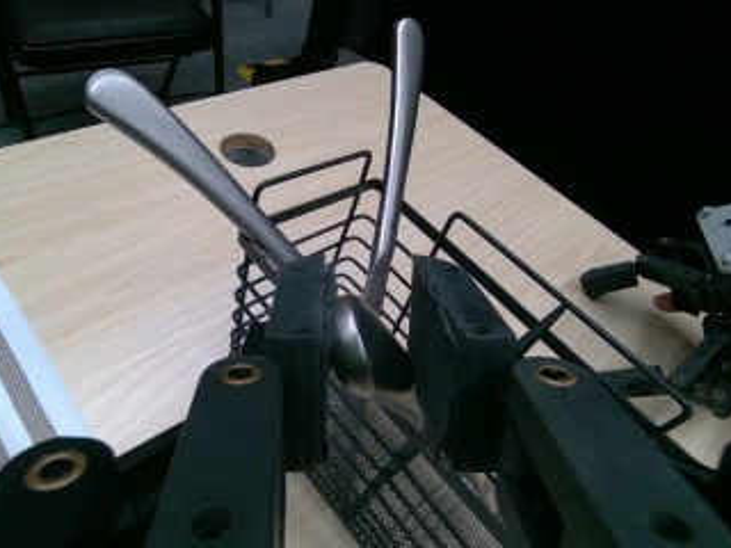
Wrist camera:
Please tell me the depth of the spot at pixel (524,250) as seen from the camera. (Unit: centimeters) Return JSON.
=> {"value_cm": 43.8}
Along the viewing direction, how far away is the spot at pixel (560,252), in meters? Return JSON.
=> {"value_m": 0.448}
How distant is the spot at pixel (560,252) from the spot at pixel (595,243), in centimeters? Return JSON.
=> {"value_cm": 4.6}
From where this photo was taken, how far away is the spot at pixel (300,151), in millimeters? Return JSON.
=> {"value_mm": 451}
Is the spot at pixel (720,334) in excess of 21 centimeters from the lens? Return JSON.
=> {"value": true}
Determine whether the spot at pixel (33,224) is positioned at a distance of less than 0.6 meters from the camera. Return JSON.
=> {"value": true}
